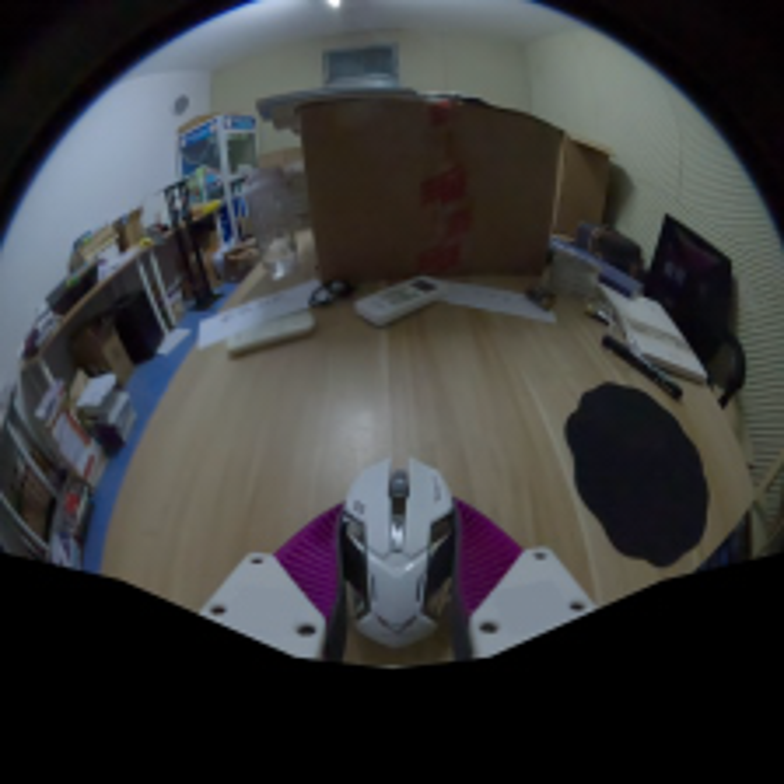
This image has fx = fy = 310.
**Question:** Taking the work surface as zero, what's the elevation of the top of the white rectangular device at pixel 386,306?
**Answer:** 0.019 m.

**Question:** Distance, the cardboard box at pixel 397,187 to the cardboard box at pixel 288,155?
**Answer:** 3.118 m.

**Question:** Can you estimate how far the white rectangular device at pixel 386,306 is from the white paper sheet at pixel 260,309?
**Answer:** 0.207 m.

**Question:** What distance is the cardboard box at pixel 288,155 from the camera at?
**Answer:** 2.327 m.

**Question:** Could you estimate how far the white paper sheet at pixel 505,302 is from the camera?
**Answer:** 0.419 m.

